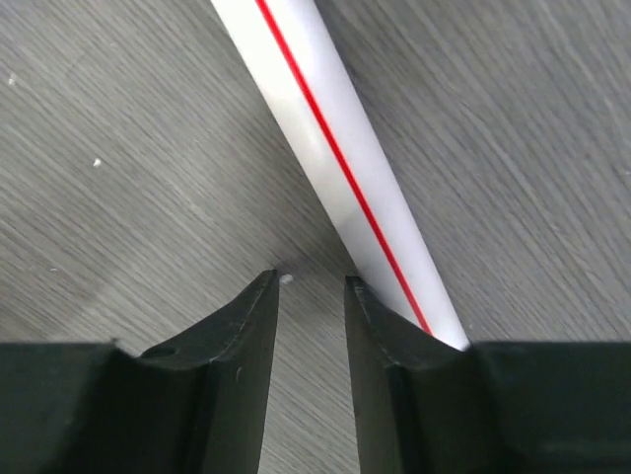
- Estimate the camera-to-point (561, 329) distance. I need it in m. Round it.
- 0.17 metres
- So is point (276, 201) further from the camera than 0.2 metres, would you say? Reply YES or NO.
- NO
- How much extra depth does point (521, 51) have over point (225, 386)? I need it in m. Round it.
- 0.06 metres
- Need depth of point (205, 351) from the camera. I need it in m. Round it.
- 0.07 metres
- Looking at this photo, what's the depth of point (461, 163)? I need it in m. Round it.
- 0.14 metres
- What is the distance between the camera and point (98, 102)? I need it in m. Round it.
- 0.13 metres
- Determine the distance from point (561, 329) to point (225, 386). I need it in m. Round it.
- 0.16 metres
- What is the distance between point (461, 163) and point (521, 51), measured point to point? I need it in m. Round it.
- 0.04 metres
